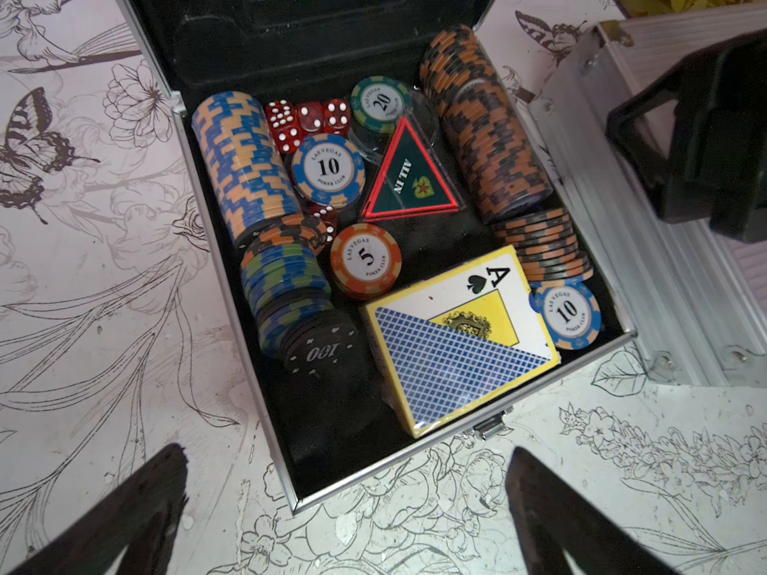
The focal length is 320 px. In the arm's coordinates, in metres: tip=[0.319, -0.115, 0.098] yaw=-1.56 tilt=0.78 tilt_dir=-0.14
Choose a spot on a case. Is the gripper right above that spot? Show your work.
Case: pixel (271, 49)
Going straight down, the gripper lands at: (328, 432)
Offset right in the picture ~ -0.037 m
Offset up in the picture ~ 0.190 m
Picture right, in the arm's axes = (cos(yaw), sin(yaw)) = (cos(-1.56), sin(-1.56)) = (0.011, -1.000)
Picture up, in the arm's axes = (-sin(yaw), cos(yaw)) = (1.000, 0.011)
Move = offset right * picture right + offset up * picture up = -0.037 * (0.011, -1.000) + 0.190 * (1.000, 0.011) = (0.190, 0.039) m
New position = tip + move = (0.319, -0.115) + (0.190, 0.039) = (0.509, -0.076) m
Distance to move = sqrt(0.190**2 + 0.039**2) = 0.194 m
Lined up (within 0.02 m)? 0.194 >= 0.02, so no
